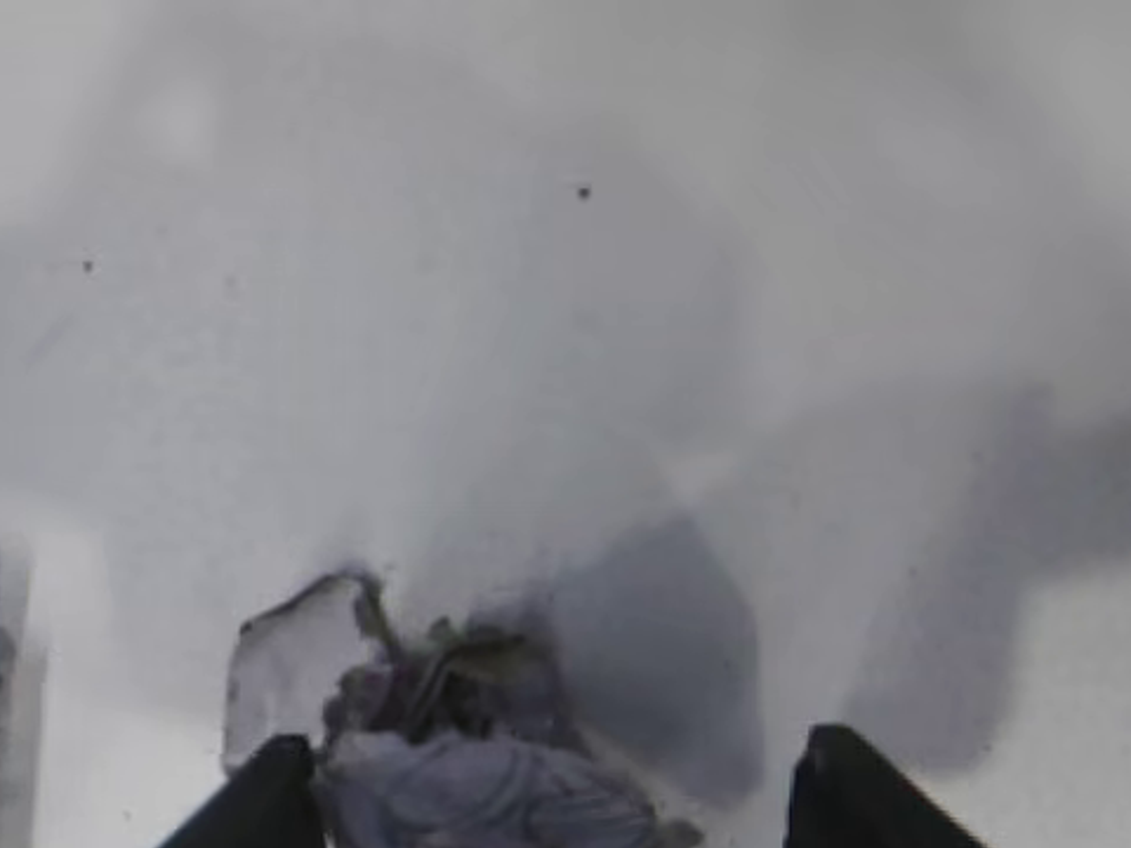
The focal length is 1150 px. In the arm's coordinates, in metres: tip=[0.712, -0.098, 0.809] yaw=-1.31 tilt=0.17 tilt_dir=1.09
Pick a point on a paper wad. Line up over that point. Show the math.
Paper wad: at (474, 811)
Where the gripper would land: (546, 763)
Gap right in the picture ≈ -0.005 m
Gap up in the picture ≈ 0.004 m
Picture right, in the arm's axes = (cos(yaw), sin(yaw)) = (cos(-1.31), sin(-1.31)) = (0.258, -0.966)
Picture up, in the arm's axes = (-sin(yaw), cos(yaw)) = (0.966, 0.258)
Move = gap right × picture right + gap up × picture up = -0.005 × (0.258, -0.966) + 0.004 × (0.966, 0.258) = (0.003, 0.006) m
New position = tip + move = (0.712, -0.098) + (0.003, 0.006) = (0.715, -0.092) m
Distance to move = √(0.003² + 0.006²) = 0.007 m
Lined up already (within 0.02 m)? 0.007 < 0.02, so yes
